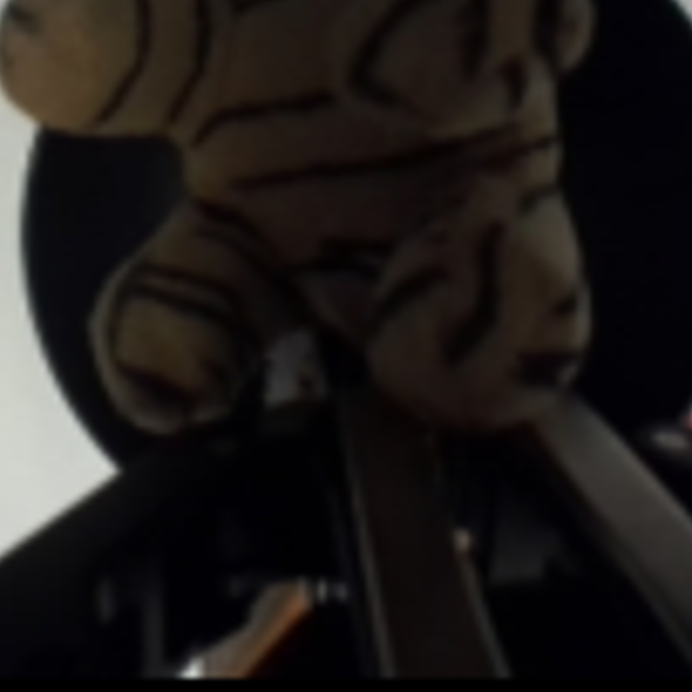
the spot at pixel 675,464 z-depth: 10.9 centimeters.
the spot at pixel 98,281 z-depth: 21.8 centimeters.
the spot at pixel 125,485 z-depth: 9.9 centimeters.
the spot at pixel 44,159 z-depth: 19.1 centimeters.
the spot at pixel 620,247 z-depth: 23.5 centimeters.
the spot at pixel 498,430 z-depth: 10.6 centimeters.
